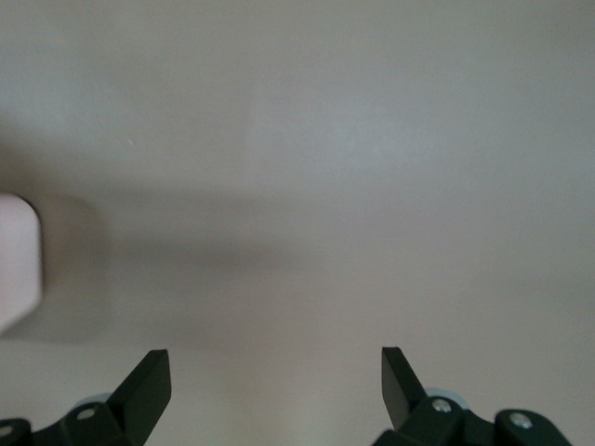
Tell me the distance from the viewpoint to the surface at (181,143).
54.8 centimeters

Give me the range from the camera to the surface at (500,155).
55.2 centimeters

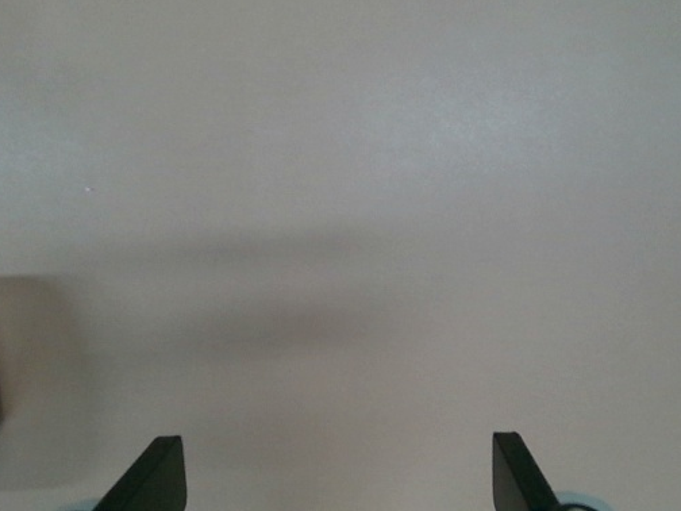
Tell me the distance from the viewpoint to the surface at (180,130).
56.4 centimeters

Give me the range from the camera to the surface at (245,227).
57.4 centimeters

